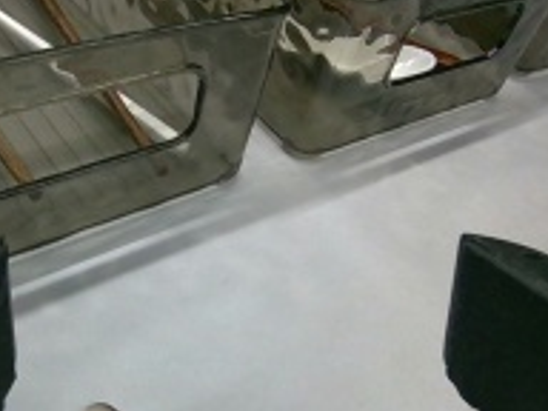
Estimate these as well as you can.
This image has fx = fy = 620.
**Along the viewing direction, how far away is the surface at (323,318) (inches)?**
8.5

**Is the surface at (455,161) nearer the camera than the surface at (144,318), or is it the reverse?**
surface at (144,318)

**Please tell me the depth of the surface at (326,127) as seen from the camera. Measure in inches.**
10.6

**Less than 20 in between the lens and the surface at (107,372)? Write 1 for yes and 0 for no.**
1

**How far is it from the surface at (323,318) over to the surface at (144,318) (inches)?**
2.4

